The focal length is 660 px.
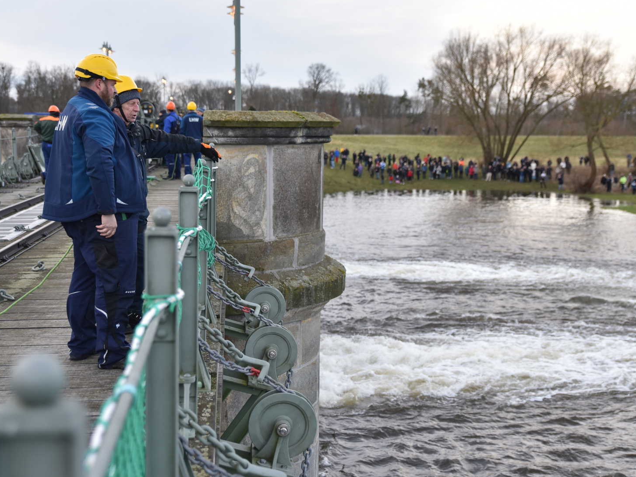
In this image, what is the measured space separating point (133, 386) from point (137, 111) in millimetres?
3563

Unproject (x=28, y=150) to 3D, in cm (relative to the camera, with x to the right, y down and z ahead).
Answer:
(-797, -243, 1838)

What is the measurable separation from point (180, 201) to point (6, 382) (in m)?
1.85

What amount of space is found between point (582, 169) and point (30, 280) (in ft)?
158

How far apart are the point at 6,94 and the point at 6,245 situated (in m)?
67.9

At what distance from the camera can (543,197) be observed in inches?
1733

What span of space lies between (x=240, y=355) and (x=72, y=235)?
132 cm

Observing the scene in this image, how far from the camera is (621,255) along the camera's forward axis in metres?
23.1

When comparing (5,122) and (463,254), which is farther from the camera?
(463,254)

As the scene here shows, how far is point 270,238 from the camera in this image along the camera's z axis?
645cm

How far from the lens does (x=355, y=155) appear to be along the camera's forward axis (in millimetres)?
54426

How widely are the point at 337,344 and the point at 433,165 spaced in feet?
137

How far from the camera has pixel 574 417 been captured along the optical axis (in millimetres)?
10636

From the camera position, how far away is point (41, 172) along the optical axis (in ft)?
56.7

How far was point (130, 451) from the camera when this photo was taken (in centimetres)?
155

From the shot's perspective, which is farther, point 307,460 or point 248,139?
point 248,139

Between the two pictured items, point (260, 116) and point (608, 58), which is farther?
point (608, 58)

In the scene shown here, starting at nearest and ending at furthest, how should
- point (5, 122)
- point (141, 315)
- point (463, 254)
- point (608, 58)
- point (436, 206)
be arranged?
point (141, 315) < point (5, 122) < point (463, 254) < point (436, 206) < point (608, 58)

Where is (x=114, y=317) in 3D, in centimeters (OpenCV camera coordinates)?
(-127, 49, 414)

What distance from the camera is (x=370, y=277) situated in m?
19.9

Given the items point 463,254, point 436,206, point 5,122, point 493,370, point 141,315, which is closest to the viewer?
point 141,315

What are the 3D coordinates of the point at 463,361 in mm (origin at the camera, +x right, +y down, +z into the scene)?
(2820, 2390, 12757)

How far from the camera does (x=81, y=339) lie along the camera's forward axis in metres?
4.32
